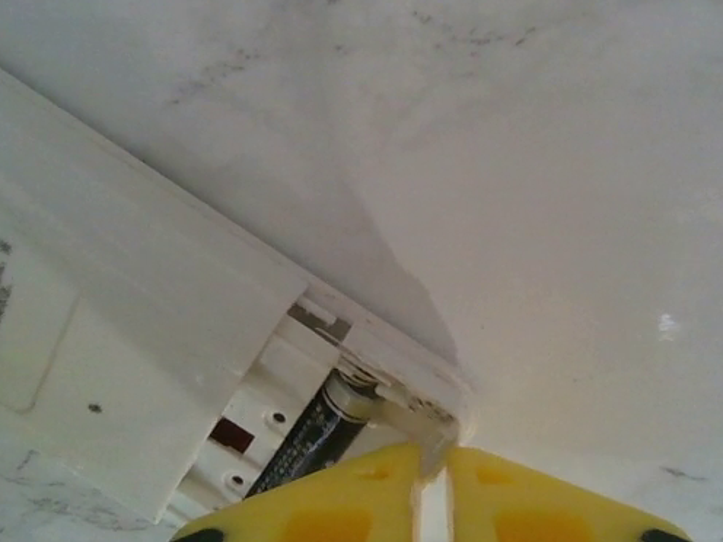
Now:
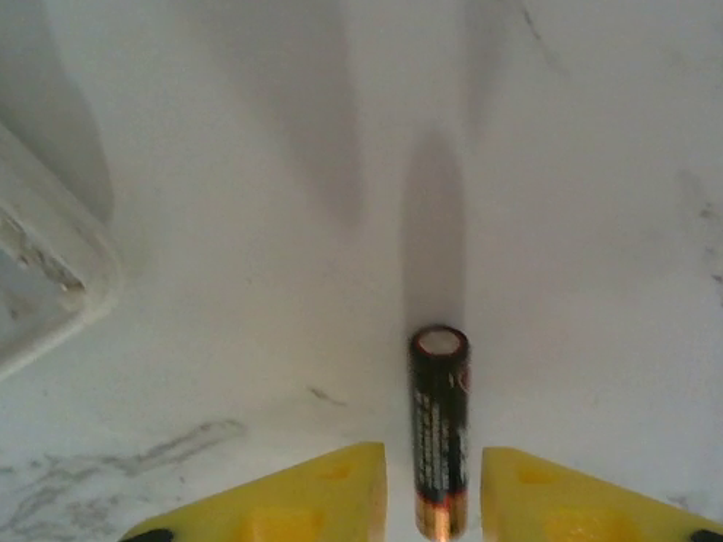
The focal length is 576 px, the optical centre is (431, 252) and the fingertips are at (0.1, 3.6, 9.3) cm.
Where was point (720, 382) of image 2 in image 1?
out of view
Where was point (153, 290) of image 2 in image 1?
[501, 407]
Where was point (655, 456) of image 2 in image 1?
out of view
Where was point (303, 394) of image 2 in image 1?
[661, 474]
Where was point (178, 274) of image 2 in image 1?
[516, 389]
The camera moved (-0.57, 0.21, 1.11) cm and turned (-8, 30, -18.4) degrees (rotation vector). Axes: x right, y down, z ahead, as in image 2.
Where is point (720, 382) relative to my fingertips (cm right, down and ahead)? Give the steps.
In image 1: out of view, so can't triangulate
Depth by eye ≈ 12.2 cm
Right of the camera = (x - centre x) · depth / focal length = (720 - 431) · 12.2 / 576 = 6.1 cm
Down from the camera = (y - centre y) · depth / focal length = (382 - 252) · 12.2 / 576 = 2.8 cm
From the fingertips = (right, down, depth) - fingertips = (6.1, 2.8, 12.2) - (0.1, 3.6, 9.3) = (6.0, -0.8, 2.9) cm
Between the fingers? no
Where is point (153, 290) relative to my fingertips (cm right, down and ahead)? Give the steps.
In image 1: (501, 407)
Lens distortion: small
With the camera's turn undone = (501, 407) rotated by (8, -30, 18.4) degrees = (148, 297)
Shift in y = 297 - 290 = 7 px, too small to triangulate
Depth by eye ≈ 8.4 cm
Right of the camera = (x - centre x) · depth / focal length = (153 - 431) · 8.4 / 576 = -4.1 cm
Down from the camera = (y - centre y) · depth / focal length = (290 - 252) · 8.4 / 576 = 0.6 cm
From the fingertips = (right, down, depth) - fingertips = (-4.1, 0.6, 8.4) - (0.1, 3.6, 9.3) = (-4.2, -3.0, -0.9) cm
Between the fingers? no
